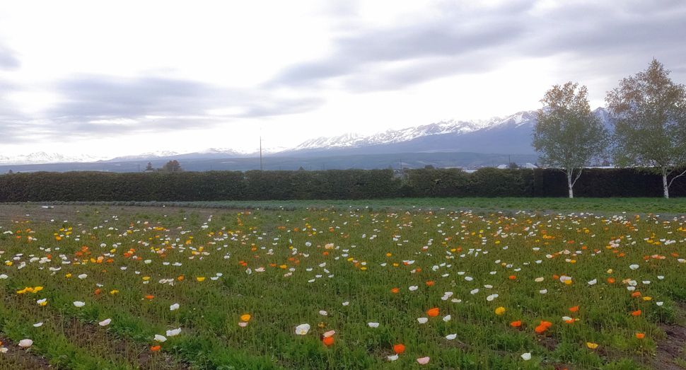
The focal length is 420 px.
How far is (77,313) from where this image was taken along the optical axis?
377 centimetres

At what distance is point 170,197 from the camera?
20656 mm

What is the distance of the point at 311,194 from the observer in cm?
2084

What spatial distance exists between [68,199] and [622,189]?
26583 mm

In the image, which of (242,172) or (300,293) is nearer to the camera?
(300,293)

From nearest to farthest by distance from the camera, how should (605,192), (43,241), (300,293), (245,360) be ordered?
(245,360)
(300,293)
(43,241)
(605,192)

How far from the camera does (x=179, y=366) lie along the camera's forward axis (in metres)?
2.89

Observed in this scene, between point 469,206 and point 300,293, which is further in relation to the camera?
point 469,206

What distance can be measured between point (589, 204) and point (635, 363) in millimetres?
13549

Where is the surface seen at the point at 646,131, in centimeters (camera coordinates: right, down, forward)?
(1391, -243, 1908)

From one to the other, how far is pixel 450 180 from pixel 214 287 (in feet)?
58.0

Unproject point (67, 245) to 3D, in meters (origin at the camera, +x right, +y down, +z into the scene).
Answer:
(-4.41, 0.97, 6.66)

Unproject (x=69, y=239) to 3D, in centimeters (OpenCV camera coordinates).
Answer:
(-474, 94, 720)

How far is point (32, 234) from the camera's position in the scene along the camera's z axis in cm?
751

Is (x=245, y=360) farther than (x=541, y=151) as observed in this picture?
No

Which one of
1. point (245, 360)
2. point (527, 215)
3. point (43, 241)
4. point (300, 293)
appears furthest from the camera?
point (527, 215)

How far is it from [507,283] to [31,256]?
637 centimetres

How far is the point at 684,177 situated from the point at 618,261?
62.3ft

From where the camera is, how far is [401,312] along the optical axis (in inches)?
148

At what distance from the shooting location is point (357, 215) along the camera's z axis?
11234mm

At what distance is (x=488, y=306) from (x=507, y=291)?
1.80 ft

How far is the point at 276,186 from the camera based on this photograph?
20859mm

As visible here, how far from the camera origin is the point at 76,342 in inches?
125
